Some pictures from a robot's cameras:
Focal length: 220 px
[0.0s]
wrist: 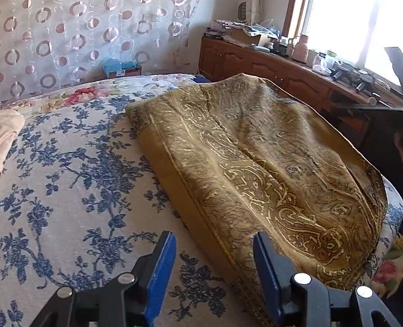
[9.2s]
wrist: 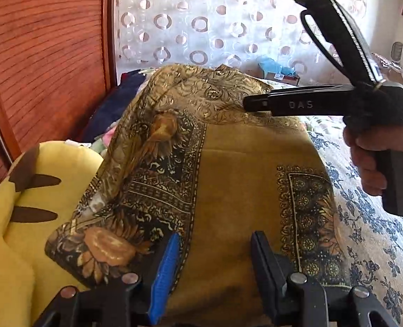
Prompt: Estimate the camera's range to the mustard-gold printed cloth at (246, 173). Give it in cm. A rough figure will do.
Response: That's 15 cm.

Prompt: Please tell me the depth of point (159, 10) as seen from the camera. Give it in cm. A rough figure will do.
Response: I'd estimate 148 cm.

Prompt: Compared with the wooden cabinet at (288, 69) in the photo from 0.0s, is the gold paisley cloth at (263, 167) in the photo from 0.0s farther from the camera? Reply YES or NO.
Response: NO.

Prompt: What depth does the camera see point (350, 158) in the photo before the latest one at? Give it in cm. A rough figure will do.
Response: About 26 cm from the camera.

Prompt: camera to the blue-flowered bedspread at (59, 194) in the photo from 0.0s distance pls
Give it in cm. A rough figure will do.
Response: It's about 19 cm away.

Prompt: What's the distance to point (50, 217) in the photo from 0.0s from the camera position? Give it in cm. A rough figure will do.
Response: The depth is 17 cm.

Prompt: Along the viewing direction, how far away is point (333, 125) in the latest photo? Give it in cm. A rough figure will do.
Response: Approximately 33 cm.

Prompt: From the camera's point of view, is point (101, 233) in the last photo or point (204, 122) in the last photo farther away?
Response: point (204, 122) in the last photo

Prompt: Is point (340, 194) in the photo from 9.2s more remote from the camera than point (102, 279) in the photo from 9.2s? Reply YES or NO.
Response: YES.

